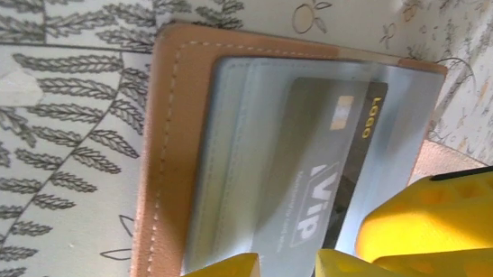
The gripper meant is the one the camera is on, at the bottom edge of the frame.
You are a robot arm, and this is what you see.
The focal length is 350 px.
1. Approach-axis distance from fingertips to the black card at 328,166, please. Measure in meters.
0.035
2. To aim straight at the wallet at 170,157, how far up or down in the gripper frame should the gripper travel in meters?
0.035 up
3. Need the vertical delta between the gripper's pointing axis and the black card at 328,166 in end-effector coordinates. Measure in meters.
0.011 up
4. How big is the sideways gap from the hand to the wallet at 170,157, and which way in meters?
0.026 left
